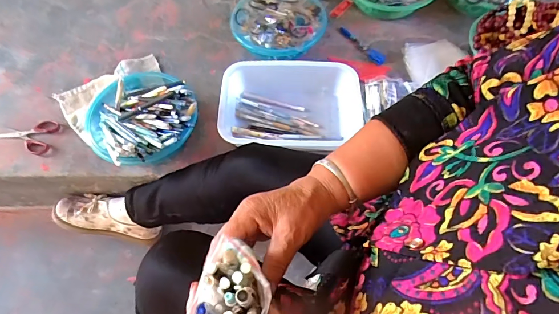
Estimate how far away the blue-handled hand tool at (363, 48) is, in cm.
87.9
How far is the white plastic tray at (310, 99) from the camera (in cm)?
75.9
